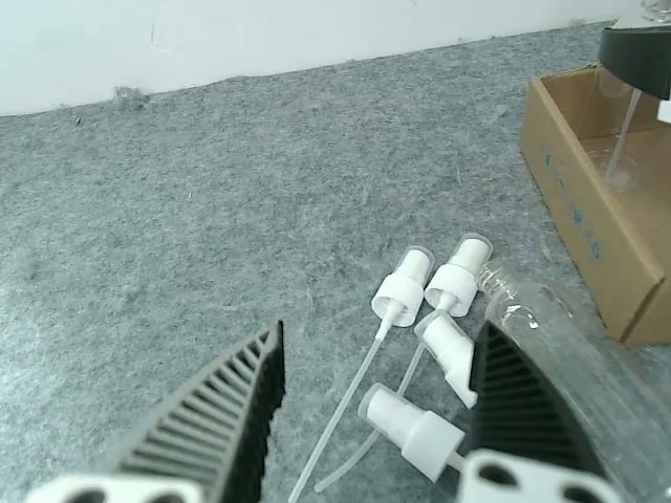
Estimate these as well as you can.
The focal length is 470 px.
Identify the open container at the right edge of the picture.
It is a cardboard box.
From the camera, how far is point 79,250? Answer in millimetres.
323
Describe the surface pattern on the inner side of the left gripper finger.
It has a row of parallel ridges.
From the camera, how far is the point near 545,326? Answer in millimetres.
236
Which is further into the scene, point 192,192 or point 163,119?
point 163,119
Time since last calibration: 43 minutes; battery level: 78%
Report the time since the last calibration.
43 minutes
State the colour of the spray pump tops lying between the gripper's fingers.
The spray pump tops are white.
